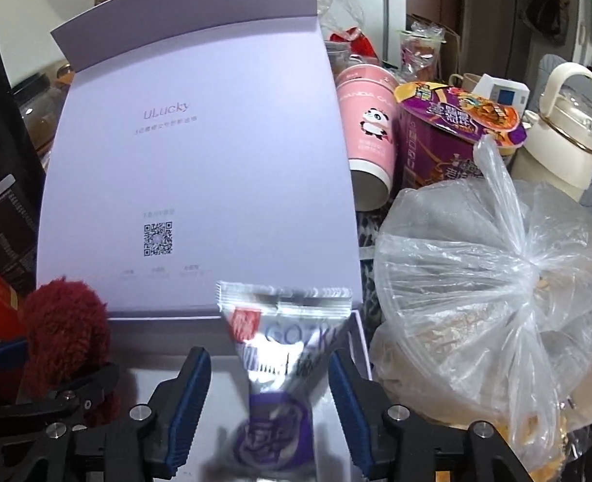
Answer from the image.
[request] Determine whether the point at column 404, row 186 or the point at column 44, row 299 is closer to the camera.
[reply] point at column 44, row 299
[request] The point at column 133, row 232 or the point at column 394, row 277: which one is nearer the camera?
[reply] point at column 394, row 277
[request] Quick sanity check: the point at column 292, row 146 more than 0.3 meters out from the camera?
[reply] No.
